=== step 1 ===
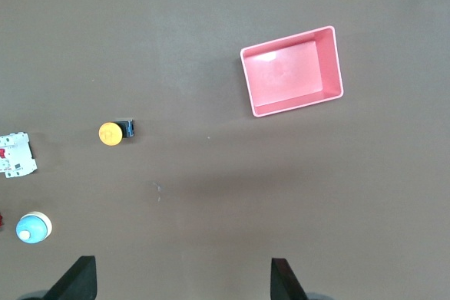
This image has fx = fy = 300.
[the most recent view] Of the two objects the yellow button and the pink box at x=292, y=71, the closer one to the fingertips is the yellow button.
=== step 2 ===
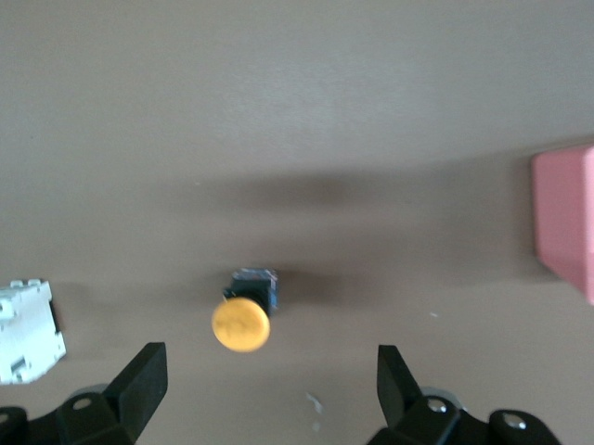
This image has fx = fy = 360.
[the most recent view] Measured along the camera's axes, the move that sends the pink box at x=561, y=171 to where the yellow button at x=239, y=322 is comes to 22.6 cm to the left, 10.4 cm down and 0.3 cm back.
